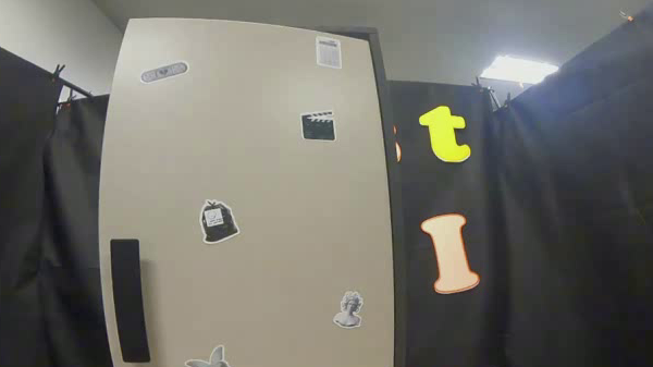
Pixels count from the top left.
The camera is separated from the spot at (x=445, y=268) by 104.6 cm.
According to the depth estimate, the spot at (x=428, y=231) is 108.8 cm from the camera.
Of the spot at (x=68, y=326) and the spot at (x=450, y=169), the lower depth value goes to the spot at (x=68, y=326).
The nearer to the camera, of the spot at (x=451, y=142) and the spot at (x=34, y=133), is the spot at (x=34, y=133).
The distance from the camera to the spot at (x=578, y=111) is 83.5 cm.
